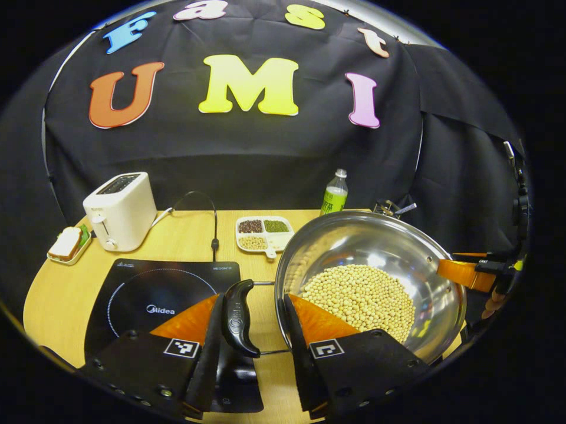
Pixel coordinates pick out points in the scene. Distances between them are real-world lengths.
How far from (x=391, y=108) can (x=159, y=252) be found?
1.011m

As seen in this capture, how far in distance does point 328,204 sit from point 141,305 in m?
0.472

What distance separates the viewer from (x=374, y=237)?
0.243 m

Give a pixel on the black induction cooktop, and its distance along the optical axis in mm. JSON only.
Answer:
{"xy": [161, 291], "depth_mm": 235}

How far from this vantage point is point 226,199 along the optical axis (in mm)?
663

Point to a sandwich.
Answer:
(67, 244)

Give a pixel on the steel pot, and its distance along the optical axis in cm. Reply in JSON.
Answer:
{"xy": [374, 241], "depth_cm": 24.4}

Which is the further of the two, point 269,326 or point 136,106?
point 136,106

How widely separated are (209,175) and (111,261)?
442 mm

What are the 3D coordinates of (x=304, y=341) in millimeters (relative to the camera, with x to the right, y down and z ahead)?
(13, 70, 70)

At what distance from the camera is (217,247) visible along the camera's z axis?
1.325 ft

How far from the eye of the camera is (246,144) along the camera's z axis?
0.593m

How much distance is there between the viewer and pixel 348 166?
0.692 m

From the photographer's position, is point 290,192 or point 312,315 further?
point 290,192

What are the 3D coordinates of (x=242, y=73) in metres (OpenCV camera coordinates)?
(-0.117, -0.544, 0.466)

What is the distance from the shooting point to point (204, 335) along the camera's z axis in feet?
0.232

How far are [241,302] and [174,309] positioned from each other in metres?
0.183

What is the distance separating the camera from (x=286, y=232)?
47.6 centimetres

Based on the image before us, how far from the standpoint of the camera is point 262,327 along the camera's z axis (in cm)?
24.2

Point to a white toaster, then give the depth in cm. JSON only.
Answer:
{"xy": [120, 211], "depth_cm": 28.5}
